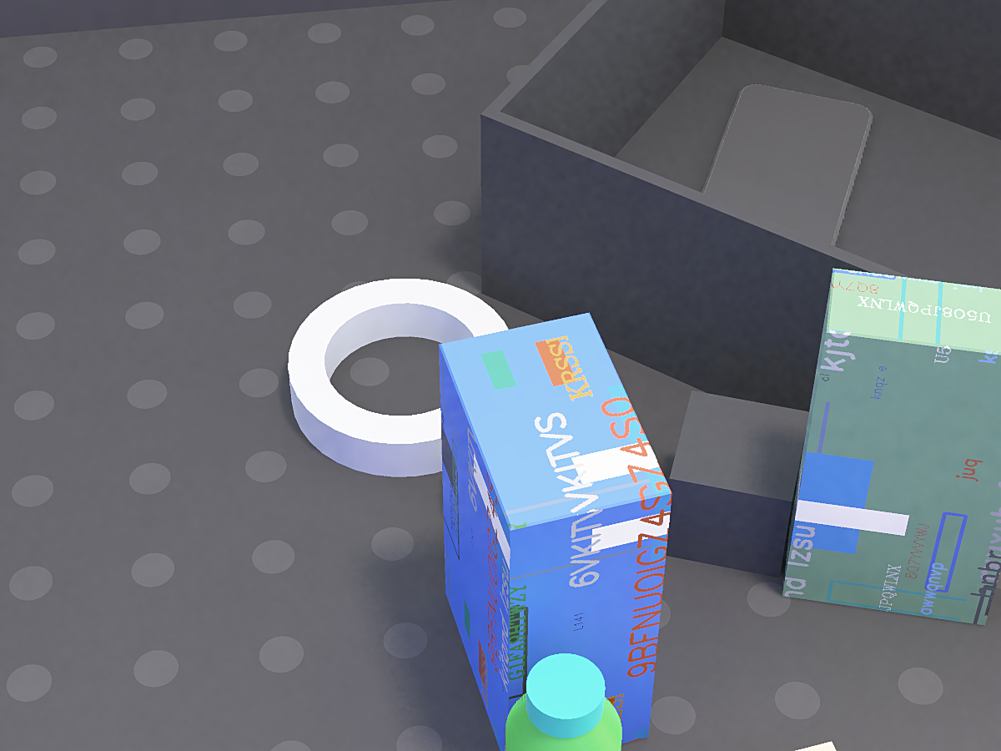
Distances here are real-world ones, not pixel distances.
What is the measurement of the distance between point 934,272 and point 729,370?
0.481ft

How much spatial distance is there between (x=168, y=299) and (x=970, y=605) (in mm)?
433

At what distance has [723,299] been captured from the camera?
3.211 feet

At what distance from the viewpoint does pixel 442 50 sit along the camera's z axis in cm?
121.4

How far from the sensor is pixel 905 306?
82.6 cm

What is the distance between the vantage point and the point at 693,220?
956mm

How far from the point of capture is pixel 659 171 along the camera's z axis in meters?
1.137

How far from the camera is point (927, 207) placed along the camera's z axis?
111.8 centimetres

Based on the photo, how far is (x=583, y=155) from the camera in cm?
96.8

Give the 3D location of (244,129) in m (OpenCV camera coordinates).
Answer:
(-0.143, -0.138, 1.165)

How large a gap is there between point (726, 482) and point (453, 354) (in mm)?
164

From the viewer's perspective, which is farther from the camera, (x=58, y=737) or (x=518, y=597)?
(x=58, y=737)

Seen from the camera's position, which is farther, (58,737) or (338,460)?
(338,460)

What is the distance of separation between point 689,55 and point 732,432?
0.323m

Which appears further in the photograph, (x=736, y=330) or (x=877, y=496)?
(x=736, y=330)

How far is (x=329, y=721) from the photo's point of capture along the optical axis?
897 millimetres

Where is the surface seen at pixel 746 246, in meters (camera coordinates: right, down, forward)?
(0.113, -0.059, 0.948)
